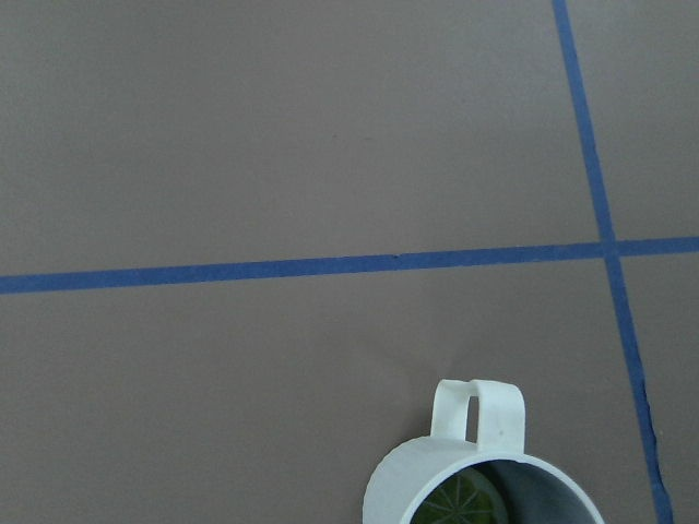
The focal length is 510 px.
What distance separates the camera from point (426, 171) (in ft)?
1.033

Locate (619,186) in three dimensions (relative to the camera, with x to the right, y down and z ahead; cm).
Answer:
(17.3, -5.1, 32.5)

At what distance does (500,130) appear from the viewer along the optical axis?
32.6 cm

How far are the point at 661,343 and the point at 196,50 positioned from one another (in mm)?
337

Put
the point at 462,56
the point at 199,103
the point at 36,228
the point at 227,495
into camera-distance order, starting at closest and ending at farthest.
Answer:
the point at 227,495
the point at 36,228
the point at 199,103
the point at 462,56

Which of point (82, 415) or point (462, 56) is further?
point (462, 56)

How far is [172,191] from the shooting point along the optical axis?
11.69 inches

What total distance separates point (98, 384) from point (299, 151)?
173 millimetres

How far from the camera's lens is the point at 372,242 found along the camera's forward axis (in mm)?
301

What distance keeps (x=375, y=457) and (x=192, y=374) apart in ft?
0.355

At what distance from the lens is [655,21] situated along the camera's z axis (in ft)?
1.174

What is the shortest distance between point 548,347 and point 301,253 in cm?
15.4

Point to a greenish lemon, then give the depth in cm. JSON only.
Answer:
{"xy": [463, 504], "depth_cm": 25.3}

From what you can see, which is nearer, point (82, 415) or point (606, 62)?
point (82, 415)

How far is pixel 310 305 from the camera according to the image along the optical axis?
290 millimetres

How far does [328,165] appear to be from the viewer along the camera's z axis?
31.0 cm

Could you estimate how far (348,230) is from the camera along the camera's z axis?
0.990 ft

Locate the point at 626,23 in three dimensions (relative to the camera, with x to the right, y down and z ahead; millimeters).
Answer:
(194, -170, 355)
